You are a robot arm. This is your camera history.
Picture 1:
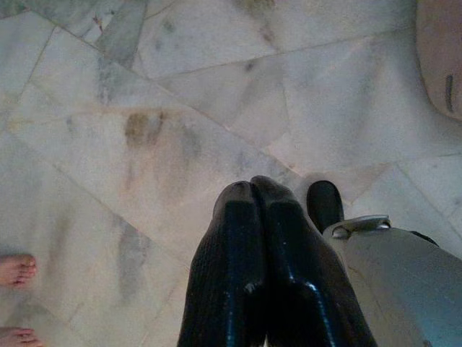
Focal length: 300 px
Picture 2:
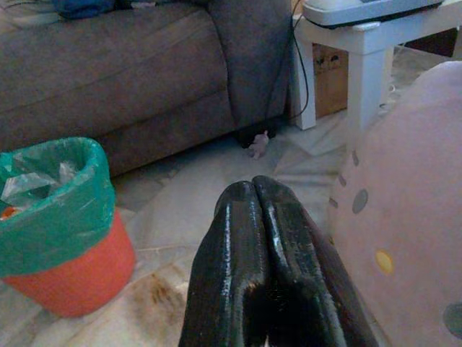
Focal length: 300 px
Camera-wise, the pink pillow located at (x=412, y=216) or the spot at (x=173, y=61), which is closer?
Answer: Pretty sure it's the pink pillow located at (x=412, y=216).
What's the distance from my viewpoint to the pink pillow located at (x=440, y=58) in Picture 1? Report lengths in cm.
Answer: About 51.4 cm from the camera.
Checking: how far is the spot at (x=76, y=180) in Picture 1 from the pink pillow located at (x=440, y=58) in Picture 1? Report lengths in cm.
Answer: Around 85.2 cm, point to point.
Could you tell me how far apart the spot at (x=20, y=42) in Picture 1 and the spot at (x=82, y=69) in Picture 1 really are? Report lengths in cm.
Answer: Estimated: 22.8 cm.
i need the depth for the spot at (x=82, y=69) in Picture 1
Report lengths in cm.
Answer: Approximately 77.4 cm.
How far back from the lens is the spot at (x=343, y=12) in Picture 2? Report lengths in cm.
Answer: About 55.9 cm from the camera.
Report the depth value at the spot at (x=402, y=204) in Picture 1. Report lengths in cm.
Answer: The depth is 60.8 cm.
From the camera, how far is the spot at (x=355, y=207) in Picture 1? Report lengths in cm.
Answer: Somewhere near 62.5 cm.
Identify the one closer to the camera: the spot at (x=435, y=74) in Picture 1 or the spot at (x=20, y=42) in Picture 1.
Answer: Pretty sure it's the spot at (x=435, y=74) in Picture 1.
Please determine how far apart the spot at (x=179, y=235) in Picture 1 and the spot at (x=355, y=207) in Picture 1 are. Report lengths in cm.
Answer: Around 40.6 cm.
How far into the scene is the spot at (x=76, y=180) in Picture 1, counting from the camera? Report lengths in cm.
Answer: Looks like 77.1 cm.
